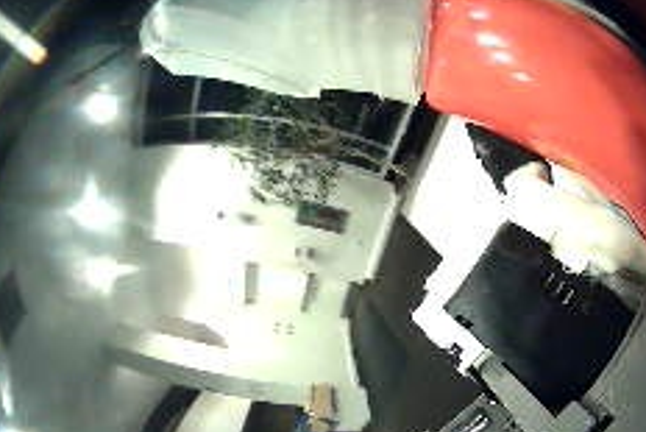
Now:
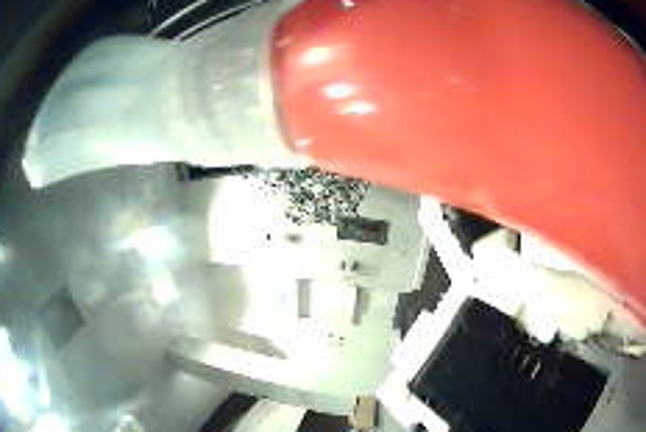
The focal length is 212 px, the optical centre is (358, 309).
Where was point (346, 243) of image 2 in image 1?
[303, 229]
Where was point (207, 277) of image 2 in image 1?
[150, 256]
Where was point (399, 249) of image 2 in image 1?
[356, 238]
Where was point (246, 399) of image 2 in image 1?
[188, 394]
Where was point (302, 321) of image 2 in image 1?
[247, 308]
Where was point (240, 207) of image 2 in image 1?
[198, 181]
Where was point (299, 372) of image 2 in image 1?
[248, 361]
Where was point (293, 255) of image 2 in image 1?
[247, 236]
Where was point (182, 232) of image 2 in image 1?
[130, 205]
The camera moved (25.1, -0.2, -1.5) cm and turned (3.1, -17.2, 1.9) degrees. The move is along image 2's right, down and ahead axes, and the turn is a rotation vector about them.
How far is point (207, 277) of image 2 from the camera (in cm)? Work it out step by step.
Match in image 1: (150, 256)
Lens distortion: too large to triangulate
Depth ≈ 379.7 cm
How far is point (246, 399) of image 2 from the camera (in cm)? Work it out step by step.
Match in image 1: (188, 394)
Lens distortion: too large to triangulate
Depth ≈ 464.9 cm
